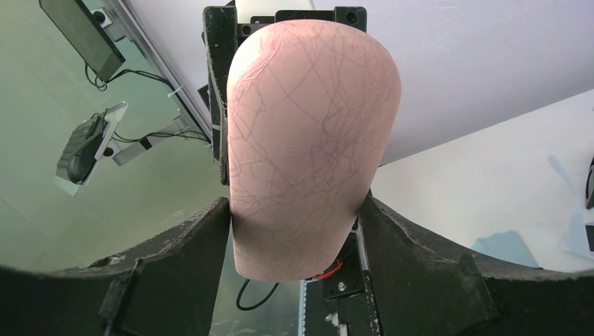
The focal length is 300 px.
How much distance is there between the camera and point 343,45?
9.9 cm

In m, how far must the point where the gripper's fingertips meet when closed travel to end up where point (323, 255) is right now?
0.031

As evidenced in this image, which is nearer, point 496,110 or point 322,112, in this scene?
point 322,112

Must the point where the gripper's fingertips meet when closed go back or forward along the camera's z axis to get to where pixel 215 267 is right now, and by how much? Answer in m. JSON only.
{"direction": "back", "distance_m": 0.030}

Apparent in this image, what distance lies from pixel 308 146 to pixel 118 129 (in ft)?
2.701

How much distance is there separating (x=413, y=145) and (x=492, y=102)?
8.07 inches

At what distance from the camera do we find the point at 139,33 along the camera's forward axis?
0.651 m

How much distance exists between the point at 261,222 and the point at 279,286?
1.593ft

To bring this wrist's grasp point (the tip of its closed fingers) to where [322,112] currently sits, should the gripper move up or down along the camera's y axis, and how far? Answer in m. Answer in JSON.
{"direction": "up", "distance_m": 0.037}

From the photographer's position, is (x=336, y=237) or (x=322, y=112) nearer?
(x=322, y=112)

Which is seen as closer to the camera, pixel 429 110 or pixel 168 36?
pixel 168 36

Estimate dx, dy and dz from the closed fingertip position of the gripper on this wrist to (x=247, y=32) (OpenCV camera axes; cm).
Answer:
(-3.5, -11.2, 6.0)

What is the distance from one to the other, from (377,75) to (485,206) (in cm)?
51.0

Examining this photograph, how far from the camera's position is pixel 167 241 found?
91 mm

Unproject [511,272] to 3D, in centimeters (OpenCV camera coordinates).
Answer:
(4.3, 2.1, 6.0)

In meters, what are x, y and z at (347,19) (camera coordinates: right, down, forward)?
(0.031, -0.096, 0.194)

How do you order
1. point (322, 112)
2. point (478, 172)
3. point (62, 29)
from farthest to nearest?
point (62, 29), point (478, 172), point (322, 112)

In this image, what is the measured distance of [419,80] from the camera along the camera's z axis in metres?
0.702

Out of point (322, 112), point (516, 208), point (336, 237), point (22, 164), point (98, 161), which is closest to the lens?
point (322, 112)

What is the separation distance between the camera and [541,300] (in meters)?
0.045

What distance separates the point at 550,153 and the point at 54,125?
45.88 inches

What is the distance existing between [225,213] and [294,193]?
0.034 metres

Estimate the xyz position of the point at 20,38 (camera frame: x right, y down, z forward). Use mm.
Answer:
(-661, -308, 708)

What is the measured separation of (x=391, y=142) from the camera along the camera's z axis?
2.582ft

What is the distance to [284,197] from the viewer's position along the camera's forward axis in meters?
0.124

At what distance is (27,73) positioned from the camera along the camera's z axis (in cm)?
74.7

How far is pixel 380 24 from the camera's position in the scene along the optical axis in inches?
25.51
